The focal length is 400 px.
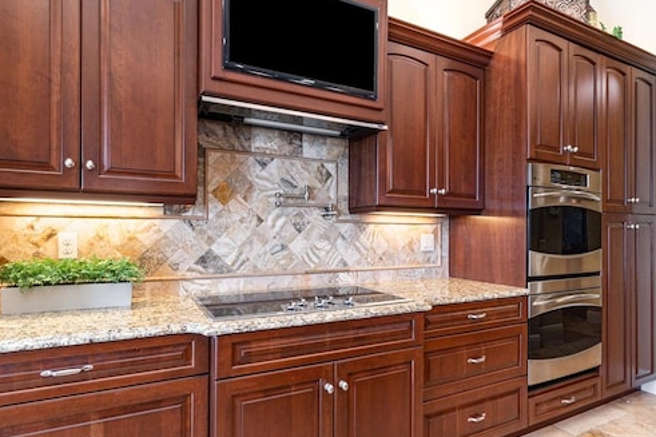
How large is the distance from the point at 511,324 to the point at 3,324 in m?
2.37

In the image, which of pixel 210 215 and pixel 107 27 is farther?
pixel 210 215

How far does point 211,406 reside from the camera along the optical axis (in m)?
1.45

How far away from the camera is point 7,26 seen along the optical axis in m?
1.49

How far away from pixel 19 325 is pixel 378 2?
213 cm

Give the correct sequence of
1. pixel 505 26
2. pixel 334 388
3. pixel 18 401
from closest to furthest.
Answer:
pixel 18 401 < pixel 334 388 < pixel 505 26

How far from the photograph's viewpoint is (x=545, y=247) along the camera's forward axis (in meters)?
2.42

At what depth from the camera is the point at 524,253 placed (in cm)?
237

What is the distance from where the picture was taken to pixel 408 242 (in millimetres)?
2771

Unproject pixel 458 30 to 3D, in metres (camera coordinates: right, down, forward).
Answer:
(1.01, -1.44, 3.06)

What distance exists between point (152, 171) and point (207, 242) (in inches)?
21.7

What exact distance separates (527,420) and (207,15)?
2.75 meters

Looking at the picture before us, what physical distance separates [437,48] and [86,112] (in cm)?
194

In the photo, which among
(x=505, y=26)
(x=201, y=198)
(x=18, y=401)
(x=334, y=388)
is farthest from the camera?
(x=505, y=26)

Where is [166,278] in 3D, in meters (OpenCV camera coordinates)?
(-0.82, 0.31, 2.03)

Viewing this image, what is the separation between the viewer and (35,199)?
170cm

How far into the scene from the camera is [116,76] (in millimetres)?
1658

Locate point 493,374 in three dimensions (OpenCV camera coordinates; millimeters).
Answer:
(932, 878, 2213)

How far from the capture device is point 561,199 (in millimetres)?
2486

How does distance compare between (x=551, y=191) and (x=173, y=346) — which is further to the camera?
(x=551, y=191)

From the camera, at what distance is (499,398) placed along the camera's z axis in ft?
7.36

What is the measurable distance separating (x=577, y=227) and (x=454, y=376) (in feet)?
4.35

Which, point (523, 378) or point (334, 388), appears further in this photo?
point (523, 378)
